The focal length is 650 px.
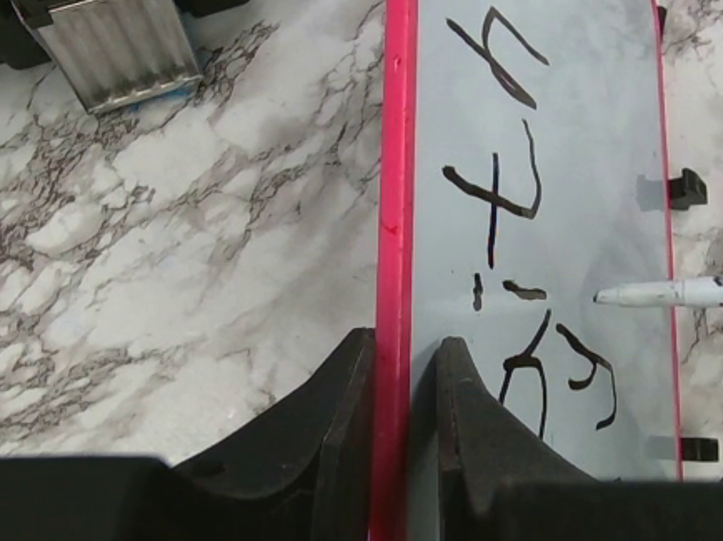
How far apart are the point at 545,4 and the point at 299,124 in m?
0.188

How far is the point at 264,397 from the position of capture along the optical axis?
0.353m

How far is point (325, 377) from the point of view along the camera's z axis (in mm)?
115

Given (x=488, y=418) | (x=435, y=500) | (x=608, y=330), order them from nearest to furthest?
(x=488, y=418) → (x=435, y=500) → (x=608, y=330)

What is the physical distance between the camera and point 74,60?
1.109 ft

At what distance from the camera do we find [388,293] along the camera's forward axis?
0.442 feet

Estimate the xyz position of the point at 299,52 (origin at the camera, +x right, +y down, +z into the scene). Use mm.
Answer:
(-36, -129, 390)

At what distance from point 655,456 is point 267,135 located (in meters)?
0.267

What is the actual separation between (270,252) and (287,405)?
271 millimetres

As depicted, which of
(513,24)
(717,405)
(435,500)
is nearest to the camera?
(435,500)

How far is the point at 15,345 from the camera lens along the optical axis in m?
0.353

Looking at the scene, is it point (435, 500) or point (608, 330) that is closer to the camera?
point (435, 500)

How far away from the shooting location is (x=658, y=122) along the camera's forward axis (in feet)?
1.182

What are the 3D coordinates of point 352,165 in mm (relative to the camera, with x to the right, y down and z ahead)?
(-5, -60, 379)

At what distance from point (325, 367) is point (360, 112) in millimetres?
286

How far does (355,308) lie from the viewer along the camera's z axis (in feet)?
1.194

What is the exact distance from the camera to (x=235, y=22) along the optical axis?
39.1 cm

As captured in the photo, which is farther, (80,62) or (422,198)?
(80,62)

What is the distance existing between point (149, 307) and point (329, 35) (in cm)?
18.8

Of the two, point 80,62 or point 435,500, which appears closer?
point 435,500

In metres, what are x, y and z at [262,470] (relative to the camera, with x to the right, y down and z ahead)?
(-0.011, 0.023, 0.075)

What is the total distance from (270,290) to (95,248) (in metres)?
0.095

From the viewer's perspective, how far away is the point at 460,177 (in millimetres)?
161
